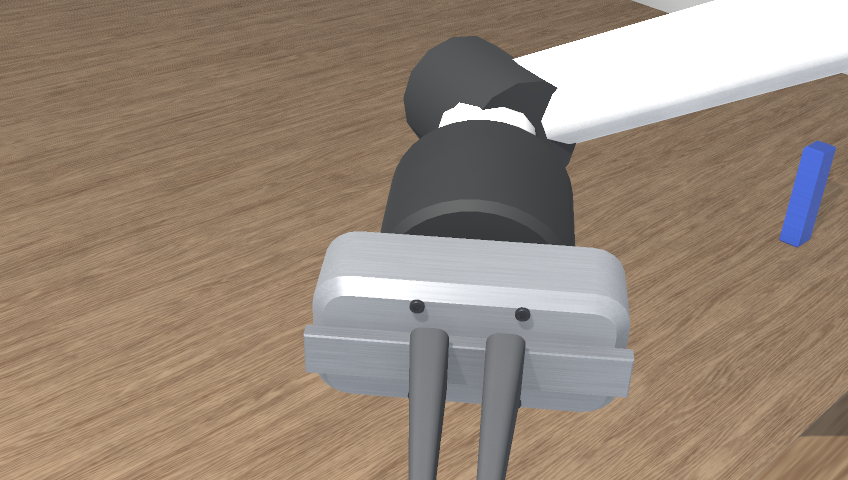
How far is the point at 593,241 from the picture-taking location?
2374mm

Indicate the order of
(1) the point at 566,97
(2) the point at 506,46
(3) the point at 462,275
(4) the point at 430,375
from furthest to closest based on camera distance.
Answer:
(2) the point at 506,46 → (1) the point at 566,97 → (3) the point at 462,275 → (4) the point at 430,375

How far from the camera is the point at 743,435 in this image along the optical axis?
70.65 inches

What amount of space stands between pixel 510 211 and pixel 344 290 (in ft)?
0.211

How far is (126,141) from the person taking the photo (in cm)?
265.6

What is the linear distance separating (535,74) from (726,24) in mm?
83

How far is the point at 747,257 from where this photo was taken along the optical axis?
2.363 m

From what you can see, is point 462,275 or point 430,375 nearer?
point 430,375

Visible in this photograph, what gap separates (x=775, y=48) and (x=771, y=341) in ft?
5.676

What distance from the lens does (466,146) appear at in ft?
1.293

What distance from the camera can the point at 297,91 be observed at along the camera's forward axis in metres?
3.051

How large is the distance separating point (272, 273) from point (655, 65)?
5.735ft

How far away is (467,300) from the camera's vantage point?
341 mm

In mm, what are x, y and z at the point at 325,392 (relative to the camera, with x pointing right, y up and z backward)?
(-168, -261, -1811)

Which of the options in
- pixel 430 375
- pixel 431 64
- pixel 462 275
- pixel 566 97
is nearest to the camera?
pixel 430 375

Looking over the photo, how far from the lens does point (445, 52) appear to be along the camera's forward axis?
0.491 metres

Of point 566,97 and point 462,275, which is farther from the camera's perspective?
point 566,97

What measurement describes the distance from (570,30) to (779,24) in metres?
3.435

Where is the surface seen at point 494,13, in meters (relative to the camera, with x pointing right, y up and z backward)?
(0.260, 0.834, -3.903)

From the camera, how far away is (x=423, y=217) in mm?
366

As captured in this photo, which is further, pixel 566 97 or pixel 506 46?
pixel 506 46

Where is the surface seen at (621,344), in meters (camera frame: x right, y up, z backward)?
(0.065, -0.034, -0.347)

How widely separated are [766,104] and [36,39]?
7.412 ft
